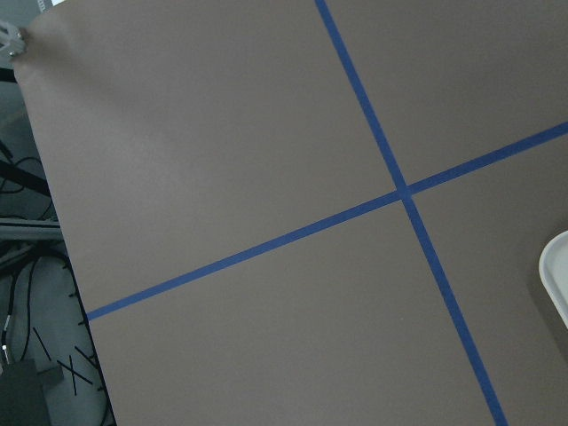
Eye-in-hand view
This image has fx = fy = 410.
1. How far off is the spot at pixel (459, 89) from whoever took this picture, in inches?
It's 15.4 in away.
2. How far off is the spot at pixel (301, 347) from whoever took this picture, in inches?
It's 16.5 in away.
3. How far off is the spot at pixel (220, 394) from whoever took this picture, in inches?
It's 17.4 in away.
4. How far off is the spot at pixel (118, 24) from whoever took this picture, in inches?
It's 19.8 in away.
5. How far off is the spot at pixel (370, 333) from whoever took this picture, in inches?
It's 15.8 in away.
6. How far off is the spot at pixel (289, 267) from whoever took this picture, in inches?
It's 16.8 in away.
